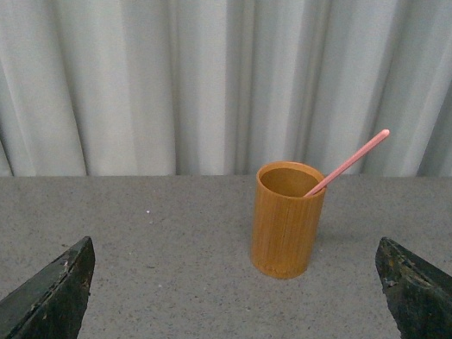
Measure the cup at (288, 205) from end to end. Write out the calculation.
True size ≈ 14.7 cm
Edges: (284, 277), (292, 162)
Size in the image = √((292 - 284)² + (277 - 162)²) = 115 px
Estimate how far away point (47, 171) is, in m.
0.65
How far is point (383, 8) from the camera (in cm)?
50.9
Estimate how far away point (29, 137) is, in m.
0.60
